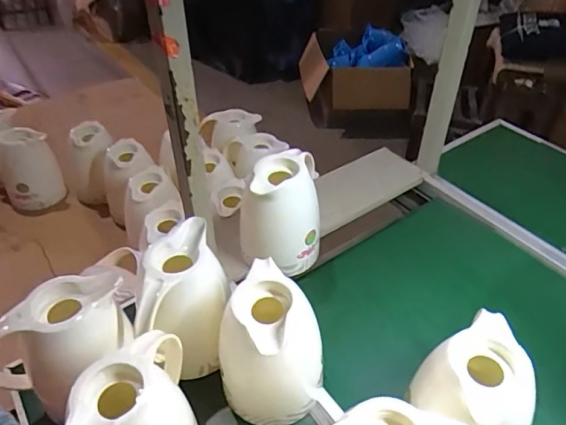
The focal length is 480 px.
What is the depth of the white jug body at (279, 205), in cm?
86.4
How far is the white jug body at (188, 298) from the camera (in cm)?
70.3
